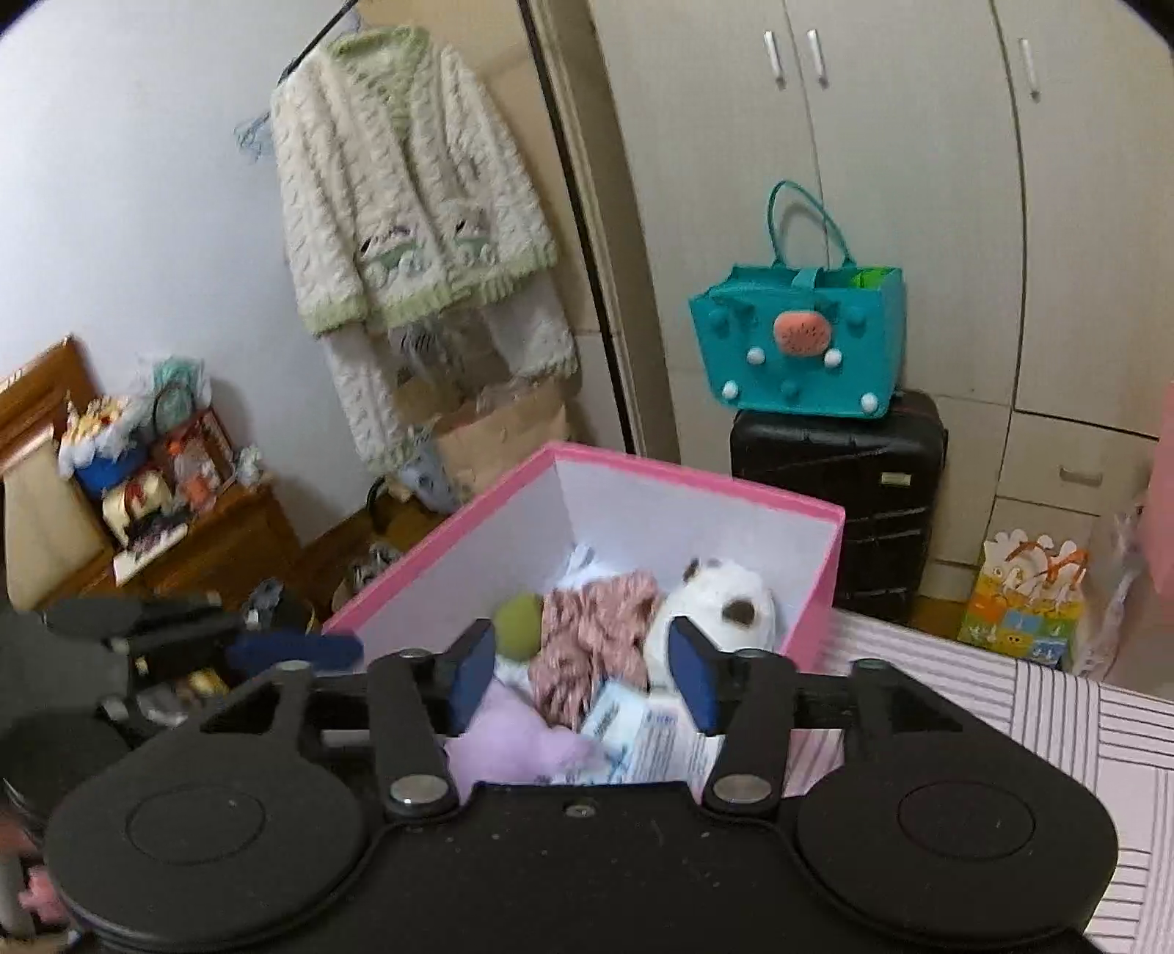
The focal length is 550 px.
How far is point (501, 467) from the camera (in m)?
1.217
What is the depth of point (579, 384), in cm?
137.6
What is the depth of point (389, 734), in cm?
6.8
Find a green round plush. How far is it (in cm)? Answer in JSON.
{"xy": [518, 621], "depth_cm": 33.3}
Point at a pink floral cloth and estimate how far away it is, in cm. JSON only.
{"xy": [595, 639], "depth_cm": 30.5}
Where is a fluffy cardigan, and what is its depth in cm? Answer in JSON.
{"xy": [412, 206], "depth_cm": 88.5}
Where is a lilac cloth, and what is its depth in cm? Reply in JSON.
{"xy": [514, 742], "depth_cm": 25.0}
